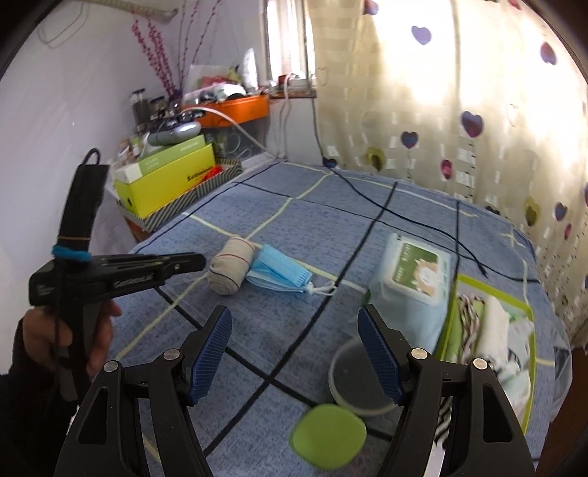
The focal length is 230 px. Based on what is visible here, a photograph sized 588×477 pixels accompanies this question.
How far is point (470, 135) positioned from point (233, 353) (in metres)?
0.639

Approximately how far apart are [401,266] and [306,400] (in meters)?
0.168

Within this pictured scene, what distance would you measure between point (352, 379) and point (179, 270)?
0.596 feet

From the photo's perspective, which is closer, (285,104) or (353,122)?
(353,122)

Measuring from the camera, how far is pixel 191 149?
0.511 m

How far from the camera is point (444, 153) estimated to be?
41.4 cm

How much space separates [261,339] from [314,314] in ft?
0.226

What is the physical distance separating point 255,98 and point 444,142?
545 millimetres

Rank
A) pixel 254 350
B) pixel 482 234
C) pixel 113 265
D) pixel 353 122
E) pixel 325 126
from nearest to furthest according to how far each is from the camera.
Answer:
pixel 113 265 < pixel 254 350 < pixel 482 234 < pixel 353 122 < pixel 325 126

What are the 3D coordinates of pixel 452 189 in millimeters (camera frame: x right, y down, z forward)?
(396, -150, 448)

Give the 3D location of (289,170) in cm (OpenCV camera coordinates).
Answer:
(-1.1, -21.1, 58.0)

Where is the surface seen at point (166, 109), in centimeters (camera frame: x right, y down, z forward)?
(-34.9, -38.6, 46.3)

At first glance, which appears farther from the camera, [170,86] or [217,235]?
[170,86]

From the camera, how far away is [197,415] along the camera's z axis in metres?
0.168

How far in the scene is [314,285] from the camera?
0.294 meters

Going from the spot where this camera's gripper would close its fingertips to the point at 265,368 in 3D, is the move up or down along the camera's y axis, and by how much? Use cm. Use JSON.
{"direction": "down", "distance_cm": 8.8}

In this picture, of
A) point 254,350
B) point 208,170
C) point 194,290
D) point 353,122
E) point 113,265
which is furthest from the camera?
point 208,170

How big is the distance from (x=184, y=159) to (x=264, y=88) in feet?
1.144

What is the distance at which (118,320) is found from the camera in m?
0.250

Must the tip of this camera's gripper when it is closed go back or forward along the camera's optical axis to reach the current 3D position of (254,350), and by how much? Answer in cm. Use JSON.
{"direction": "forward", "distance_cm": 9.9}

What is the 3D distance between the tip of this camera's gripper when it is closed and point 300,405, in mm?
125

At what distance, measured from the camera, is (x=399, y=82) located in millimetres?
362

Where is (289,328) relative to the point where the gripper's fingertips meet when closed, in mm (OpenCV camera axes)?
(-6, 54, 118)

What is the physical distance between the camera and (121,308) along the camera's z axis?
26.6 cm

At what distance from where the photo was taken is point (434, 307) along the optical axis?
182mm

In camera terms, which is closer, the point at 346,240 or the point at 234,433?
the point at 234,433

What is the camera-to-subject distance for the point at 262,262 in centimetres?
29.5
